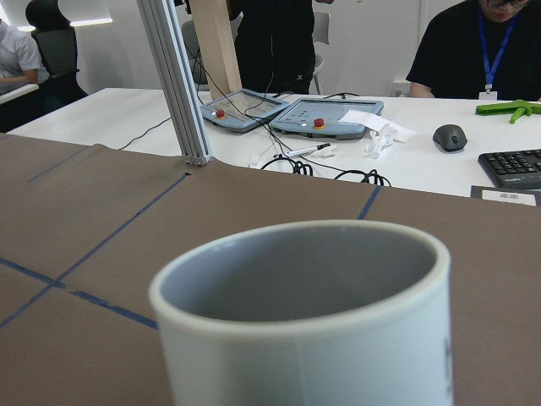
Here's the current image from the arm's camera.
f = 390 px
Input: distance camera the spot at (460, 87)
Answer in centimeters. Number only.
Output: 141.4
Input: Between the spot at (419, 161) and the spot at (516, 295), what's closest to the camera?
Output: spot at (516, 295)
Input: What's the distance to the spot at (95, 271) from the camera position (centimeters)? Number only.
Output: 62.5
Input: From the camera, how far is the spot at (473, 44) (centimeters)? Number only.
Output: 135.4
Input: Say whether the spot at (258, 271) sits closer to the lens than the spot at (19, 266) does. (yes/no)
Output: yes
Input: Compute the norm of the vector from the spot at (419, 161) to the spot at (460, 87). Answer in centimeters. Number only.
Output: 65.1
